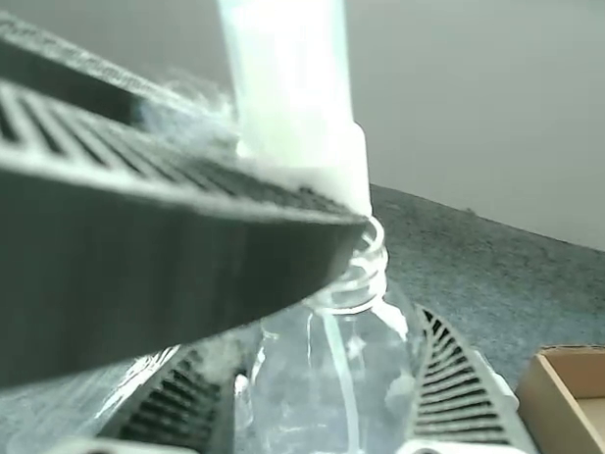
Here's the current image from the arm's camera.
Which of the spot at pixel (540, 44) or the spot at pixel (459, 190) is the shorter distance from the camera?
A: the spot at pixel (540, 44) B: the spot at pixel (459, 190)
A: the spot at pixel (540, 44)
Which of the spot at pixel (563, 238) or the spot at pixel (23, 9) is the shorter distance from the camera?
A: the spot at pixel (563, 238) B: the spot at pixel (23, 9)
A: the spot at pixel (563, 238)
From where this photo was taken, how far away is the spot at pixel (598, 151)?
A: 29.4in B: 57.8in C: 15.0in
C: 15.0in
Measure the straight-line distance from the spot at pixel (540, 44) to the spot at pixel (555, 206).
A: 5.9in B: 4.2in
A: 5.9in
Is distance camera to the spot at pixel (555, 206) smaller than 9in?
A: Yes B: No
B: No
